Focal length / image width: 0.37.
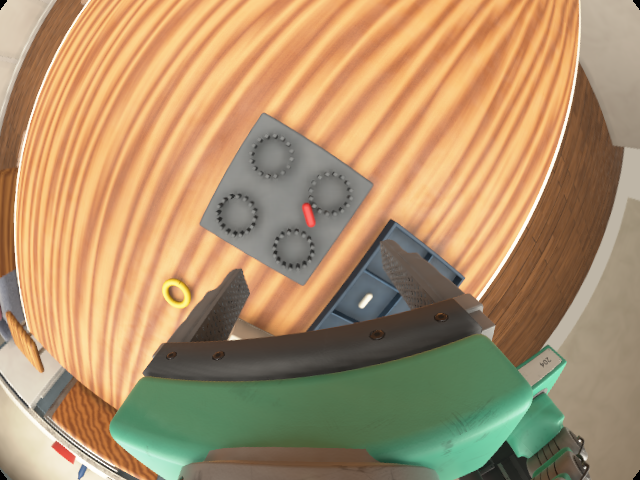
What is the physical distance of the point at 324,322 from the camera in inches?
14.70

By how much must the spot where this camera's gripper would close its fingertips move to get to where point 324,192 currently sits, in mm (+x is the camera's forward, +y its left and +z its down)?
(125, -12, -85)

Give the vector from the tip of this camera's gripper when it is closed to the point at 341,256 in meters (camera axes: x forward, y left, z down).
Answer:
(0.162, -0.037, 0.001)

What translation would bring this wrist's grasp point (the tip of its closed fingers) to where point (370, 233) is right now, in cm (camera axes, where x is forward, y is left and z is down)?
(15.5, -7.9, -3.2)

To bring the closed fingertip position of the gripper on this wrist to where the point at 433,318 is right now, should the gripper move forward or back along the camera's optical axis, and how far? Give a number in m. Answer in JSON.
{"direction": "back", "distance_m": 0.120}

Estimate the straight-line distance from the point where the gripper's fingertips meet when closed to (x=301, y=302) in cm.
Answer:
19.5

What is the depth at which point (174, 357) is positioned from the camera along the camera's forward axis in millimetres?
65

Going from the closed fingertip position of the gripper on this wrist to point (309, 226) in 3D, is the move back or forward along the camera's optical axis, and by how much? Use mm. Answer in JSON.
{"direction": "forward", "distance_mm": 126}

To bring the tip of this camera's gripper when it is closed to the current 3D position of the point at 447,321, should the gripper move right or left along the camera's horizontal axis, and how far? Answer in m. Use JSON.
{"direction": "right", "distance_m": 0.044}

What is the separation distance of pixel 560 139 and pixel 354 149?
53.0cm

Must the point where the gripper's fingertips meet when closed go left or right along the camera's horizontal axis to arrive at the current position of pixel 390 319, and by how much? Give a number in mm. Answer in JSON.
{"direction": "right", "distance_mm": 28}

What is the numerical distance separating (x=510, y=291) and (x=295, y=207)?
6.128 feet

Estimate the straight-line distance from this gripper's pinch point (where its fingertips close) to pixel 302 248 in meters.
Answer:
0.146

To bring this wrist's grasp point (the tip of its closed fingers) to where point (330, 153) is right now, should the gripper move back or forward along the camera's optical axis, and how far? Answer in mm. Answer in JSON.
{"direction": "forward", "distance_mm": 112}

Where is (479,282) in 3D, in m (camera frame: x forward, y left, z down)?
(0.388, -0.313, 0.083)

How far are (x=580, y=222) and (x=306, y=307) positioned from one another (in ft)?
8.939

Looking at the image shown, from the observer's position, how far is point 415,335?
0.059 meters

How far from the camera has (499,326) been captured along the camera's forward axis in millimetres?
1466

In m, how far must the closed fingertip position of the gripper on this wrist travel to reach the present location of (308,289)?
0.181

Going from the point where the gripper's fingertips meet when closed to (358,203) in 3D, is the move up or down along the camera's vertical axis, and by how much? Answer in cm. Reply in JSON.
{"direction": "up", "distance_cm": 7.2}
